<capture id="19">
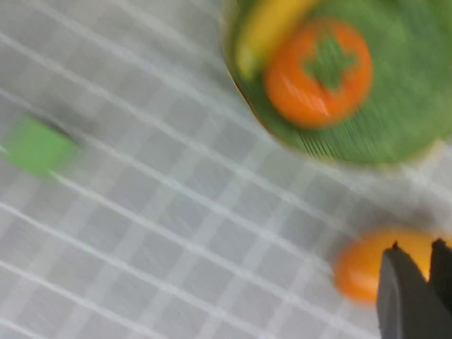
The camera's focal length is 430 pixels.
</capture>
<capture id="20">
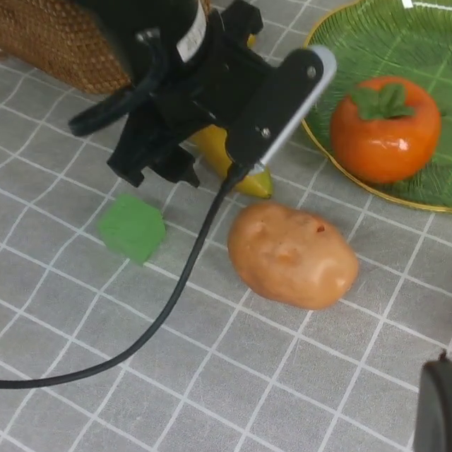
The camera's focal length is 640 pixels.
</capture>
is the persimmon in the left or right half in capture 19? right
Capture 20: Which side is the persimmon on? right
